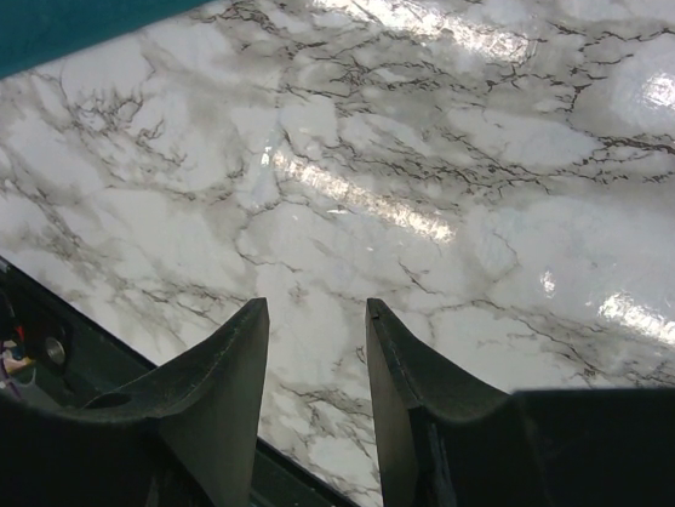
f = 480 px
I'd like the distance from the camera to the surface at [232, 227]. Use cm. 34.8 cm
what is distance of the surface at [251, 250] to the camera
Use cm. 34.5 cm
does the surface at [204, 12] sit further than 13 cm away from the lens Yes
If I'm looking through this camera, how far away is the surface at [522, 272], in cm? 26.2 cm
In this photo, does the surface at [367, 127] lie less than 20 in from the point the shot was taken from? Yes
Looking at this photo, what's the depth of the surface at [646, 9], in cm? 20.7 cm
